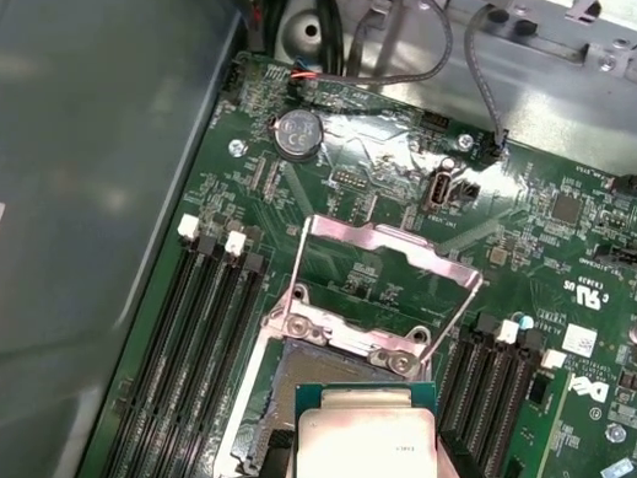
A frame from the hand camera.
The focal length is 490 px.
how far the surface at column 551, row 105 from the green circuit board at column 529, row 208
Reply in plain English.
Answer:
Measured point to point, the surface at column 551, row 105 and the green circuit board at column 529, row 208 are 5.7 centimeters apart.
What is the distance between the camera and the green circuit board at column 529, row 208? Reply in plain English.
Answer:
From the look of it, the green circuit board at column 529, row 208 is 21.2 centimeters from the camera.
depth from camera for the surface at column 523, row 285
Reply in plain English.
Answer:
The surface at column 523, row 285 has a depth from the camera of 20.9 centimeters.
